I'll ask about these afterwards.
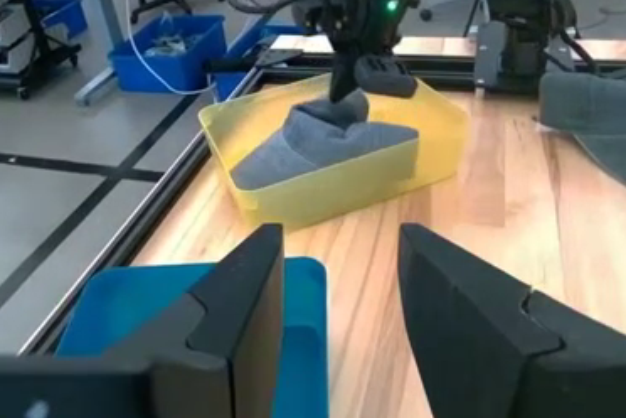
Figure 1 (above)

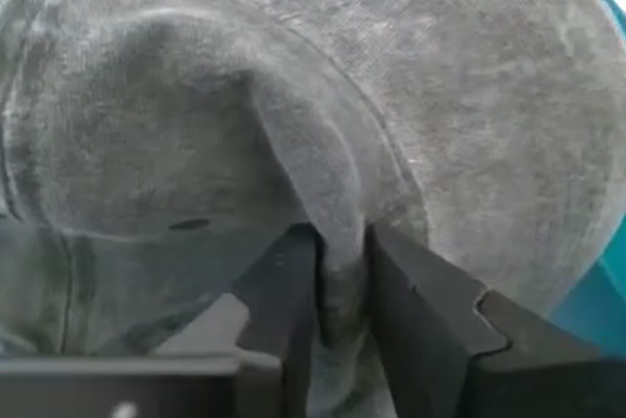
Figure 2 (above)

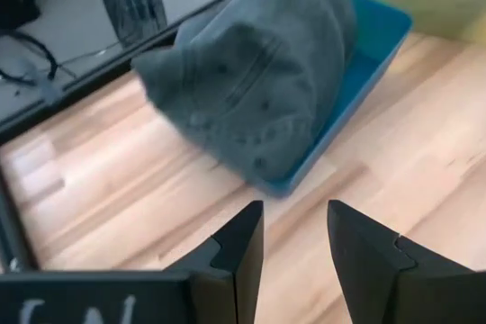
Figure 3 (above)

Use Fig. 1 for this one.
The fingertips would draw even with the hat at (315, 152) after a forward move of 388 mm.
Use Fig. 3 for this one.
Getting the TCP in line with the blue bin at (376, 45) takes 124 mm to the right and 73 mm up.
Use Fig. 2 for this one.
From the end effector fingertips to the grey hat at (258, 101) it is 37 mm.
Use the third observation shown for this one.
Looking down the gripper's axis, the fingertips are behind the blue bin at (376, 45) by 302 mm.
